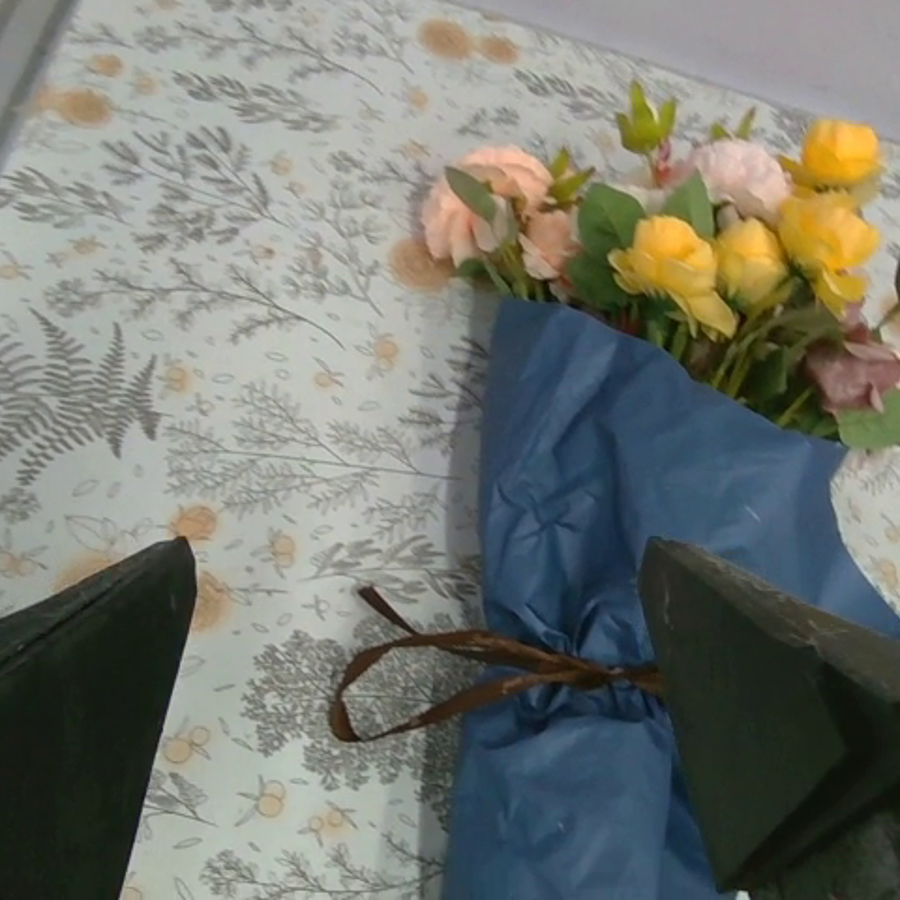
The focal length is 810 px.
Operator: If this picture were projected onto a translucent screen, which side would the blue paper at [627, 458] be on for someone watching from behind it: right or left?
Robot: left
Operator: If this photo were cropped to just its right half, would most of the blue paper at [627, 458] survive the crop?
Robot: yes
